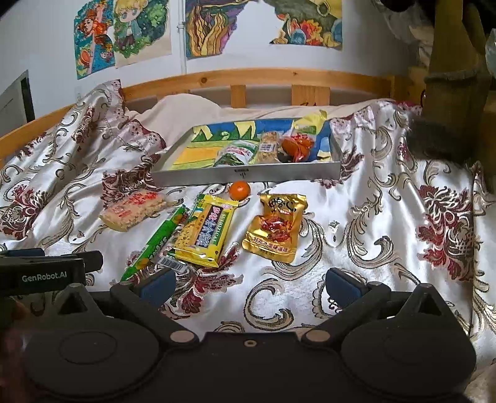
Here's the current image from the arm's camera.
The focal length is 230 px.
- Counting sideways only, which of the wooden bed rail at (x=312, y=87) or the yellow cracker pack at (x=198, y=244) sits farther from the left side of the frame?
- The wooden bed rail
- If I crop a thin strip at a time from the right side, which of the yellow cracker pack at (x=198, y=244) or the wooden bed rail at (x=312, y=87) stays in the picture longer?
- The yellow cracker pack
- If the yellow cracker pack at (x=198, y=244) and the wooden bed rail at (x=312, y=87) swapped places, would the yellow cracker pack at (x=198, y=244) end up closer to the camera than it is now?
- No
